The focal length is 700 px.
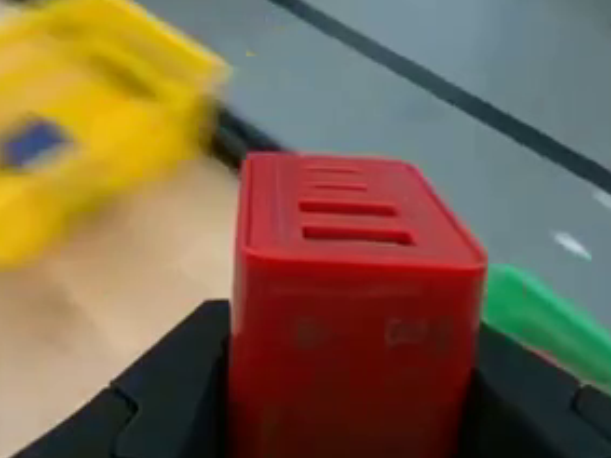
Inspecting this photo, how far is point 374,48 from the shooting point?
6.098ft

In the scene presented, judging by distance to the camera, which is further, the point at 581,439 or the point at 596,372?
the point at 596,372

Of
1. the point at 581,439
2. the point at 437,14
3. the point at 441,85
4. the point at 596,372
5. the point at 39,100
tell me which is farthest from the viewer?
the point at 437,14

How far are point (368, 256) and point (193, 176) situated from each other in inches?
11.85

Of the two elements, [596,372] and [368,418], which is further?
[596,372]

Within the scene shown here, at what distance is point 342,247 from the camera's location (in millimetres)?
73

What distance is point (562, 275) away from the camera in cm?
141.3

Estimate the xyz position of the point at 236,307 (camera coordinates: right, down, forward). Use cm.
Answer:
(-0.7, 0.8, 7.4)

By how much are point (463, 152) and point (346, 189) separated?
1581 mm

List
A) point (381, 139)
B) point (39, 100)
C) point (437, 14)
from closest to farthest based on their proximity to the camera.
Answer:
point (39, 100), point (381, 139), point (437, 14)

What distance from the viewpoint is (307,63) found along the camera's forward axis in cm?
179.2

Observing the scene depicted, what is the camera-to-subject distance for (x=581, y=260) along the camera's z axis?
4.727 ft

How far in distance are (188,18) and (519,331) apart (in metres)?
1.789

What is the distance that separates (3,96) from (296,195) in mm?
332

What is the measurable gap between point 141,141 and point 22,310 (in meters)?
0.095

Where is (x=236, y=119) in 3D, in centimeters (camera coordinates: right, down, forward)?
(-3.7, -5.8, 36.6)

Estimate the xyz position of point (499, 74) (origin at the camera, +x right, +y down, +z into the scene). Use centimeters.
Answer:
(49.6, -39.8, 181.9)

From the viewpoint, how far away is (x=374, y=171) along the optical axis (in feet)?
0.324

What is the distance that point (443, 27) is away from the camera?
1941 mm

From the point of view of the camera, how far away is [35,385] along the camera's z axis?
0.282m

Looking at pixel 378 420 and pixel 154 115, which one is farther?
pixel 154 115

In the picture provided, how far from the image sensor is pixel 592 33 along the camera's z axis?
1971 millimetres
